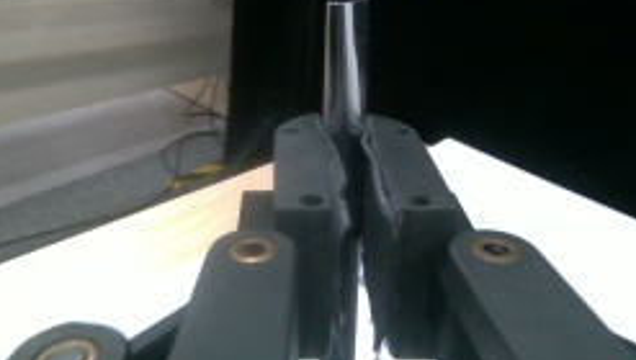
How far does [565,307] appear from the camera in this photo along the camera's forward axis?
0.063 m

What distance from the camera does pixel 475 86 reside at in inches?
53.46

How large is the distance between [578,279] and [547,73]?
2.837 feet

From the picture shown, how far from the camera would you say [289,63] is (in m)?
1.558

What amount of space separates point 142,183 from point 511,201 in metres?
1.400

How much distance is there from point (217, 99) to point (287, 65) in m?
0.625

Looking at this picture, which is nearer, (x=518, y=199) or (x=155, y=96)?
(x=518, y=199)

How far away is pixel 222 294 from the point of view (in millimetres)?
63

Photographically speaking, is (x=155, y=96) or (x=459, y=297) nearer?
(x=459, y=297)

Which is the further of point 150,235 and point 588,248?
point 588,248

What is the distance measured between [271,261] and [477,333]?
0.081 feet

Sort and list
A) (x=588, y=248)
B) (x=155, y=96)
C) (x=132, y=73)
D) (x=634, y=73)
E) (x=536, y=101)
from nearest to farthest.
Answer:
(x=588, y=248) → (x=634, y=73) → (x=536, y=101) → (x=132, y=73) → (x=155, y=96)

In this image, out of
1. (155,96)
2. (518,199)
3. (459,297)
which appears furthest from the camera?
(155,96)

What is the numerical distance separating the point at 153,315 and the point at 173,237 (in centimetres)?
11.6

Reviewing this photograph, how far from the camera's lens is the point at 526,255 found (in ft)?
0.235

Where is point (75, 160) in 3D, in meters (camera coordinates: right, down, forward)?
(-0.784, -0.063, 1.766)

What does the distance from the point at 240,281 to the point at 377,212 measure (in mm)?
30

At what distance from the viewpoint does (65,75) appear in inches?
59.02

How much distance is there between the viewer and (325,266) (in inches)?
3.19

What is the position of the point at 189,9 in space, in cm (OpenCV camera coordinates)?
(-41.8, -55.4, 174.7)

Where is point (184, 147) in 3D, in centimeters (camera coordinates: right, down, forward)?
(-48.7, -11.8, 200.2)

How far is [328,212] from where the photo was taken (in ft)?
0.257

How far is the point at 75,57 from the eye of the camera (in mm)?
1496
